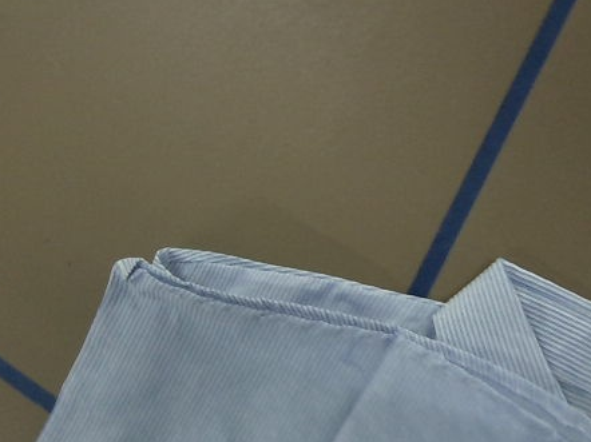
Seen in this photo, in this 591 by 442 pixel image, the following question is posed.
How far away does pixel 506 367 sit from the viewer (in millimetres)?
279

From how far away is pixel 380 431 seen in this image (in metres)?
0.299

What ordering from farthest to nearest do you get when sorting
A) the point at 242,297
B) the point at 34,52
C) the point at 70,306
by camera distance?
the point at 34,52 → the point at 70,306 → the point at 242,297

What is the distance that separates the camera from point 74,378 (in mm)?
352

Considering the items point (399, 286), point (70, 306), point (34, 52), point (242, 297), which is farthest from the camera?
point (34, 52)

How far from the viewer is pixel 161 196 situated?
35.2 centimetres

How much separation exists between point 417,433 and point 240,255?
12.7 centimetres

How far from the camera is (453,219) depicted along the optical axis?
0.297 metres

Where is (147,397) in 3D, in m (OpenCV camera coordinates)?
(-0.079, 0.095, 0.342)

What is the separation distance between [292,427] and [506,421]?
10.5 centimetres

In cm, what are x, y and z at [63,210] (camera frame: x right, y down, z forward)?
(-13.5, -0.6, 37.3)

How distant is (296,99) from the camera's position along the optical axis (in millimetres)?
330

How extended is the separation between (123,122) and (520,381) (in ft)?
0.841

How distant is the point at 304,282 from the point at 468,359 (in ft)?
0.294

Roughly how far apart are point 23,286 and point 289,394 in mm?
174

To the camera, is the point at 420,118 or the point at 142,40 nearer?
the point at 420,118

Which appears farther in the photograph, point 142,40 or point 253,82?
point 142,40

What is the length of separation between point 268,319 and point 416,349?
0.078 meters

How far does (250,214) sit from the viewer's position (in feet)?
1.094

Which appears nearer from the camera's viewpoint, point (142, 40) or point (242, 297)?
point (242, 297)

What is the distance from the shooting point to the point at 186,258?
0.341 meters

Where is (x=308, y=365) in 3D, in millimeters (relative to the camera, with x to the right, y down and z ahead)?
(7, 73, 313)

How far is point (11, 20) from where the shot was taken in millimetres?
399
